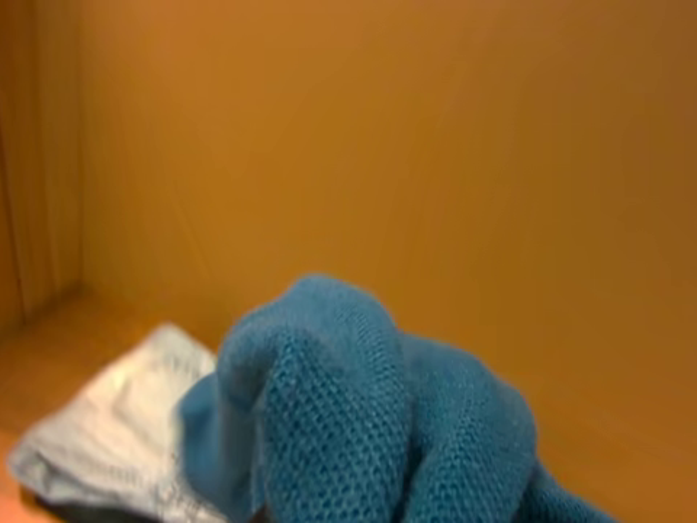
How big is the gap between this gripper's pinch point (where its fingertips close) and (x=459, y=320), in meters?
0.509

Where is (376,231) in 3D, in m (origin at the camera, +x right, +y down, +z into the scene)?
(0.034, -0.035, 0.561)

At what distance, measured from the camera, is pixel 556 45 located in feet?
1.310

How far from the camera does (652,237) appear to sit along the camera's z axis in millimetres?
452

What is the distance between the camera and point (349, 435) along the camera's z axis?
0.066m

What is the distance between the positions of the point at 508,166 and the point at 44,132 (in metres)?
0.598

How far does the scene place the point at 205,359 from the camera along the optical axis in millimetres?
707

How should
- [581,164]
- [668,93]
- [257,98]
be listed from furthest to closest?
[257,98] → [581,164] → [668,93]

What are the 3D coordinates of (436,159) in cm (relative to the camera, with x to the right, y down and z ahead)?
(9.2, -10.7, 49.0)

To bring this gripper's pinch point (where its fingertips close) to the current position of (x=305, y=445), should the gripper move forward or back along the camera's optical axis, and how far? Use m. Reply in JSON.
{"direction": "back", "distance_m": 0.030}

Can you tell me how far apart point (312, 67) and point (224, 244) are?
280mm

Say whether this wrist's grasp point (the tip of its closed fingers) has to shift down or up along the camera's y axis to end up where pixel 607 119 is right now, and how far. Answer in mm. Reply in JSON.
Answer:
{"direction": "up", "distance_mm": 161}

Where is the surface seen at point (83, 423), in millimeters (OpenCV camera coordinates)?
(-330, 202, 589)

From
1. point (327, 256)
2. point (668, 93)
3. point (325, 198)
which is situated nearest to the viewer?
point (668, 93)

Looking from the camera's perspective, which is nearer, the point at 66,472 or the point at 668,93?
the point at 668,93

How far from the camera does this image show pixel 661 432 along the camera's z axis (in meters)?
0.569

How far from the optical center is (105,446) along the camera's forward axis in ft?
1.879

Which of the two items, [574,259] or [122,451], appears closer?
[574,259]

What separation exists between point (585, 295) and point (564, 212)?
0.104m

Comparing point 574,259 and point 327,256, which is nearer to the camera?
point 574,259

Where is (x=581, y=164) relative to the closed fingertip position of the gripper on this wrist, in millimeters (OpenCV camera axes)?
(220, -126, 346)

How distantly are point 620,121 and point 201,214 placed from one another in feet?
1.651

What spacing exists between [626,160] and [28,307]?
2.735 ft

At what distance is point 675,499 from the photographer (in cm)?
61.6

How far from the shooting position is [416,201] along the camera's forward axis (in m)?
0.523

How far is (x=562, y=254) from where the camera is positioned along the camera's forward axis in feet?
1.625

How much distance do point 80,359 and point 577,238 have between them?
0.701 metres
